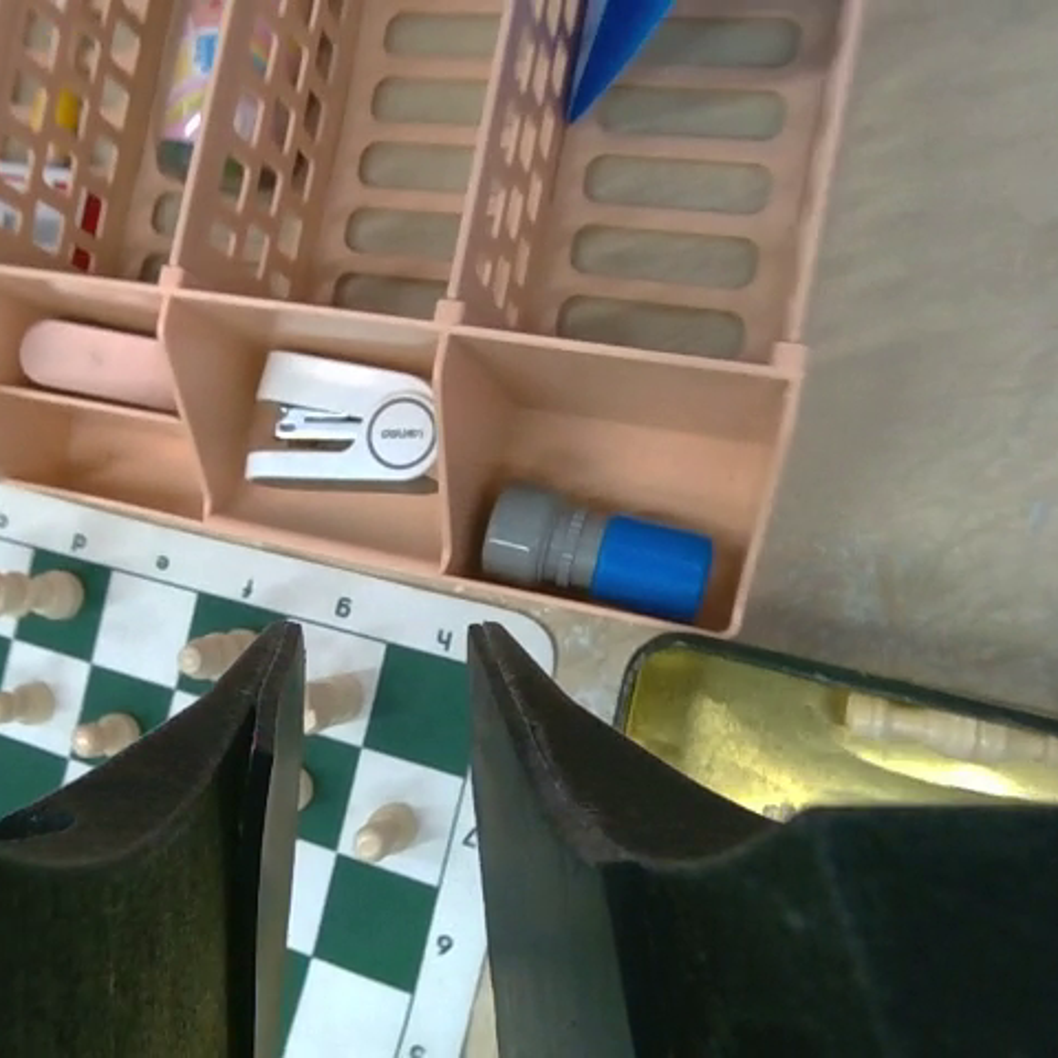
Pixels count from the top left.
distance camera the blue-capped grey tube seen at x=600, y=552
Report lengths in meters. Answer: About 0.278 meters
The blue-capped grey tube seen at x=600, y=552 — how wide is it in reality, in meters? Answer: About 0.026 meters
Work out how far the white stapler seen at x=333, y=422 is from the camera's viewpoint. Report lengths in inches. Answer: About 11.2 inches
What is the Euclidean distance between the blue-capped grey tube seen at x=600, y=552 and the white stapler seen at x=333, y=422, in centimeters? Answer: About 8.7 centimeters
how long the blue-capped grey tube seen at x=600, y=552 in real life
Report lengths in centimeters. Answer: About 6.3 centimeters
